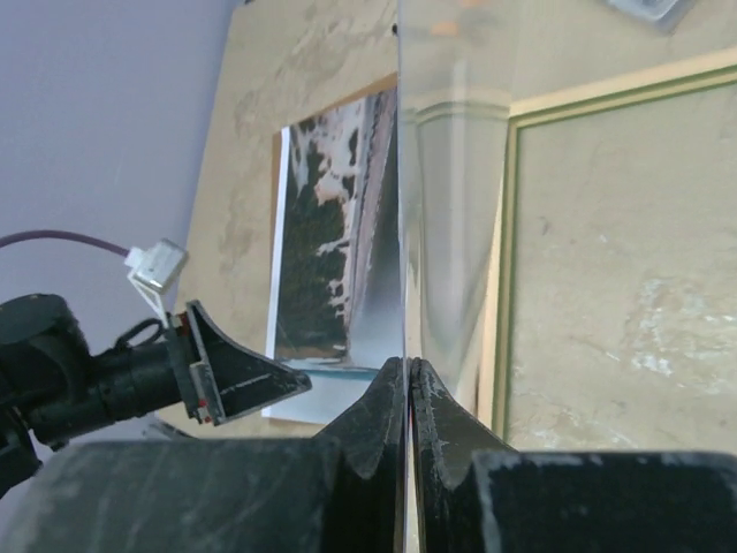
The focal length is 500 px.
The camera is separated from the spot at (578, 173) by 0.431 metres.
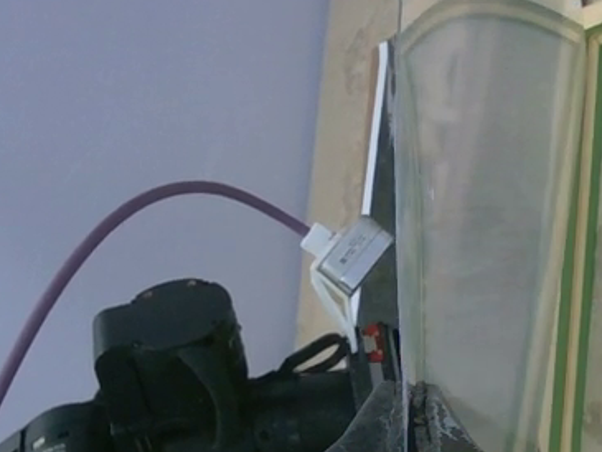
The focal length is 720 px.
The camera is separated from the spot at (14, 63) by 0.797 metres.
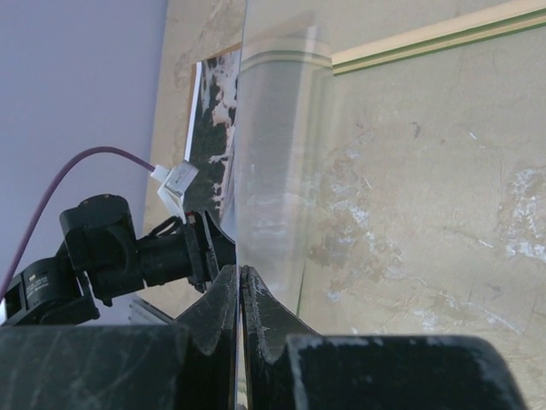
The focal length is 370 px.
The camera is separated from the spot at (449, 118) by 0.370 metres.
